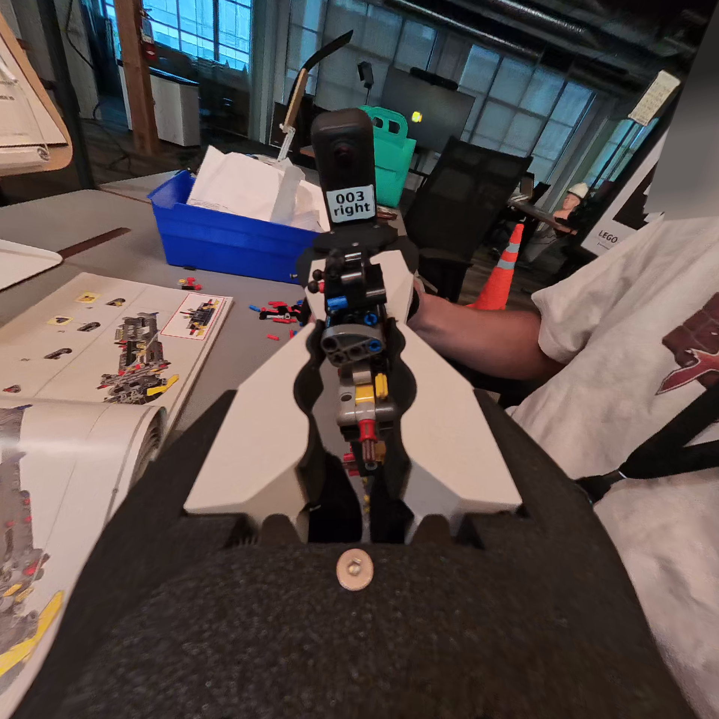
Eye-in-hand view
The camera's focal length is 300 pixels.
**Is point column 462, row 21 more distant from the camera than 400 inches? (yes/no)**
No.

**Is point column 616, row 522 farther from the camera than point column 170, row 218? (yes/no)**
No.

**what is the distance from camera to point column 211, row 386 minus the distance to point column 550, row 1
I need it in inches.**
-139.5

